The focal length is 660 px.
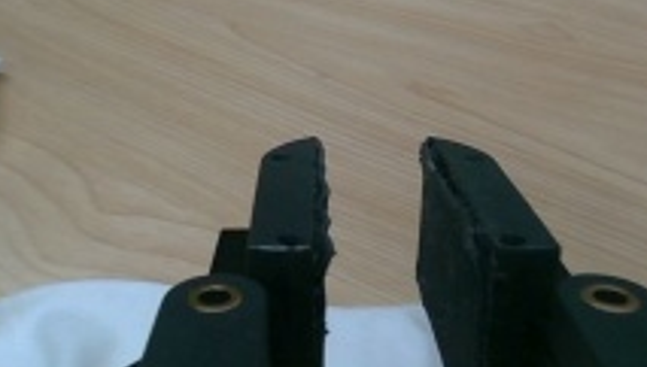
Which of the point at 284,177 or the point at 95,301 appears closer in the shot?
the point at 284,177

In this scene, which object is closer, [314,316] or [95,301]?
[314,316]

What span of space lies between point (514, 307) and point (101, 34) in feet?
0.868

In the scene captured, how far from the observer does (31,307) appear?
0.196 m

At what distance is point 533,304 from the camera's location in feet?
0.248

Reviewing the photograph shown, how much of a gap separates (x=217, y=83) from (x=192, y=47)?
0.093 feet

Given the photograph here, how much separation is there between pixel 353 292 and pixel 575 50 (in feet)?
0.470

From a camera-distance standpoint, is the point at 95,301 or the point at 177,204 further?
the point at 177,204

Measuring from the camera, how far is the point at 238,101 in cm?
26.1

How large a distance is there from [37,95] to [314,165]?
0.709 ft

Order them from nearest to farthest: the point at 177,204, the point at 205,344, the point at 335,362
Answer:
the point at 205,344
the point at 335,362
the point at 177,204

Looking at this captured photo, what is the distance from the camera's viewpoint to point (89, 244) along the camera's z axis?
8.69 inches

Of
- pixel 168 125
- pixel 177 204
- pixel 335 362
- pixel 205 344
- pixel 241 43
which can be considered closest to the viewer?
pixel 205 344

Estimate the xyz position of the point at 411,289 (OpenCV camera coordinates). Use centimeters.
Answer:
(2.7, 3.2, 20.2)

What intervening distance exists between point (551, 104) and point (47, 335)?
19.0 cm

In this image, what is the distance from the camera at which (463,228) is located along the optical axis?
0.269 ft

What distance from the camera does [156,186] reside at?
0.235m

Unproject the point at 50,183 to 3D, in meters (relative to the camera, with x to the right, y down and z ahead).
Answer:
(-0.100, 0.000, 0.240)

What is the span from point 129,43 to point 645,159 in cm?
21.4

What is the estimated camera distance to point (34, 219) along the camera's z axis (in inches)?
9.02

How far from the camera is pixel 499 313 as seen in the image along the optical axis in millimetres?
76

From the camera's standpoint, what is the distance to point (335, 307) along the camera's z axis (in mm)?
200

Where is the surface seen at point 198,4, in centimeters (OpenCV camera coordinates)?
(-5.9, -8.4, 30.5)
